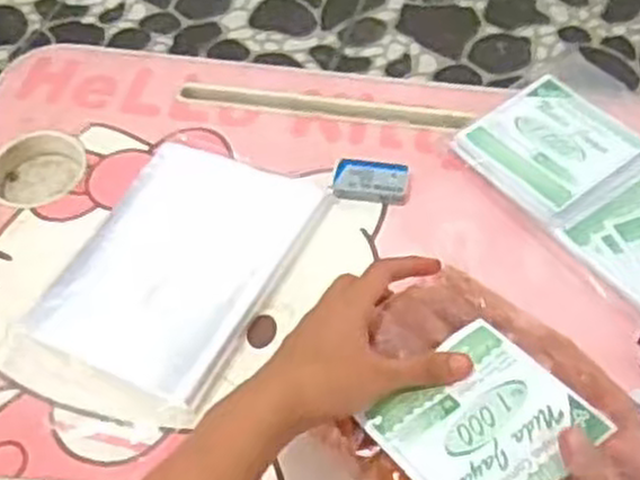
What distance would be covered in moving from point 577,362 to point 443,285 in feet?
0.277

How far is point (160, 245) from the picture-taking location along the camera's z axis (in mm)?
568

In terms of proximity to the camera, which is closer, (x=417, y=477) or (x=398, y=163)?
(x=417, y=477)

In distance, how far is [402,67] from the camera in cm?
100.8

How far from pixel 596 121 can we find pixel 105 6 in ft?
2.343

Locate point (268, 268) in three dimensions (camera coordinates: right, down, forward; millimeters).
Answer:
(-34, 19, 556)

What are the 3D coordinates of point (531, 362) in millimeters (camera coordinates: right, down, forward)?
(110, 64, 447)

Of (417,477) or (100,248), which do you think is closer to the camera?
(417,477)

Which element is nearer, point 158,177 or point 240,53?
point 158,177

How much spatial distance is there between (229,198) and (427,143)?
14.6cm

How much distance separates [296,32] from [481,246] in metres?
0.568

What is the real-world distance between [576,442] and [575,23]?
2.401 feet

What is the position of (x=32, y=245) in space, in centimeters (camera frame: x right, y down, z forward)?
(-20.1, 0.4, 58.2)

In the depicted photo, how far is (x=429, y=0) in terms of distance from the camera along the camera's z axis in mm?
1060

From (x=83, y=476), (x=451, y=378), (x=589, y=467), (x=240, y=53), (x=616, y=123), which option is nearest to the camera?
(x=589, y=467)

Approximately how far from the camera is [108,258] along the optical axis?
1.856 ft

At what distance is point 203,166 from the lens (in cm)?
60.6

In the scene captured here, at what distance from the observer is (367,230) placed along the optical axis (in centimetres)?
57.7

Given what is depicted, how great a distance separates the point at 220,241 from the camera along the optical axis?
56.6cm

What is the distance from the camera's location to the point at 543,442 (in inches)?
16.36

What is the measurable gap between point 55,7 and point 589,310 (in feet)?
2.723

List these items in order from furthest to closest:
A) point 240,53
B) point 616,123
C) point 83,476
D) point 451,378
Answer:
point 240,53 > point 616,123 > point 83,476 > point 451,378

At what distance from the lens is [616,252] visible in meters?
0.547
